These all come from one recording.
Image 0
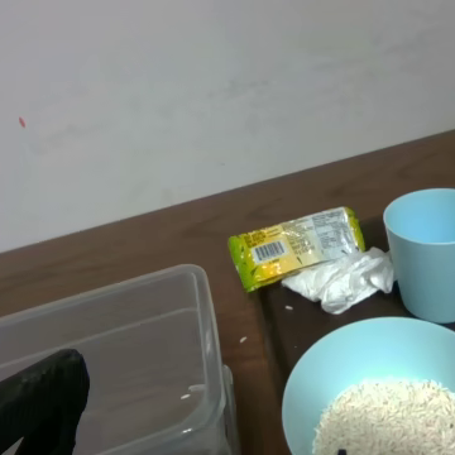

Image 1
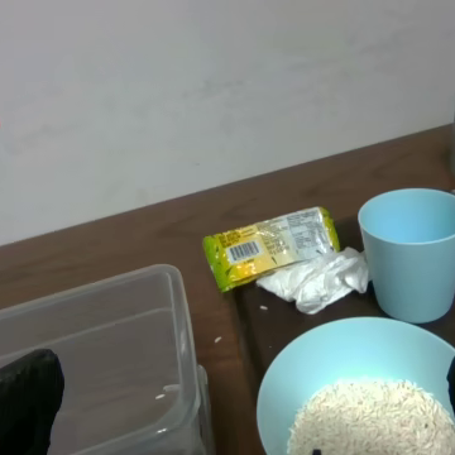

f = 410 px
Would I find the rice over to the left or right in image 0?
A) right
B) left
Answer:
A)
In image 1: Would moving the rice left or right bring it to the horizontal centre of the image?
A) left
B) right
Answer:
A)
